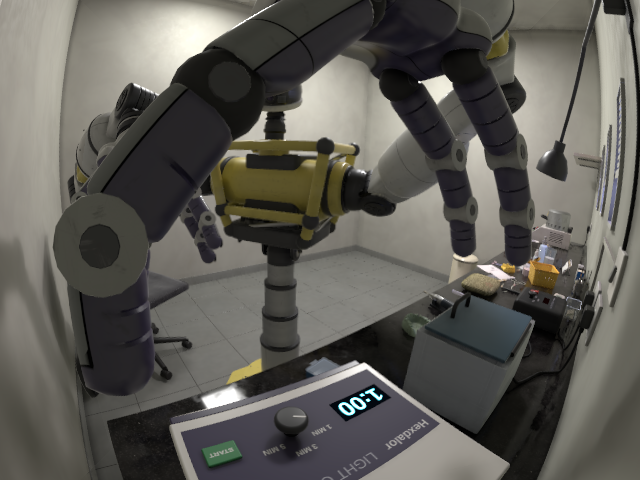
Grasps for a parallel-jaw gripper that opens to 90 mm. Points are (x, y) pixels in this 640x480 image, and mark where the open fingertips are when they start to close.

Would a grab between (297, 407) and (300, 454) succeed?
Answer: Yes

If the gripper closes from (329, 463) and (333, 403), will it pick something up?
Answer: No

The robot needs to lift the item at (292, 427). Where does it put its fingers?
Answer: [[260, 427], [322, 429]]

